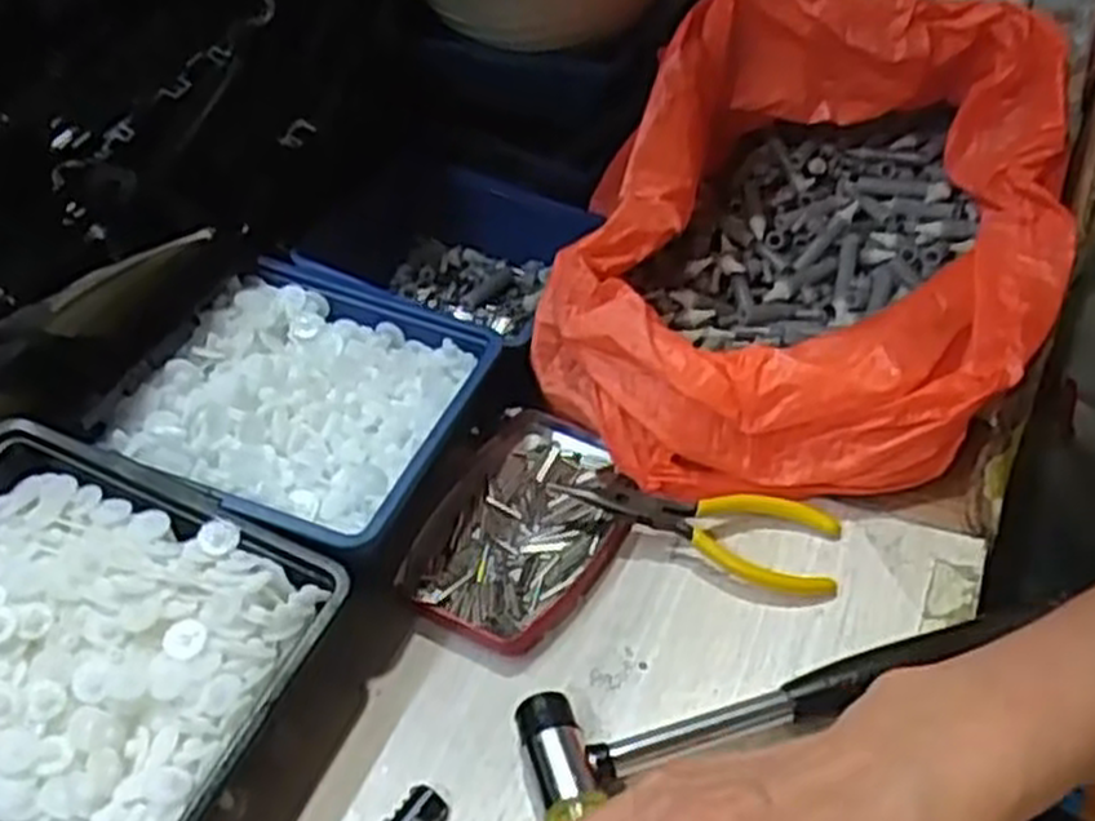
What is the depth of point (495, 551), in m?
0.47
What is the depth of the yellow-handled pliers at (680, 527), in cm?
46.2
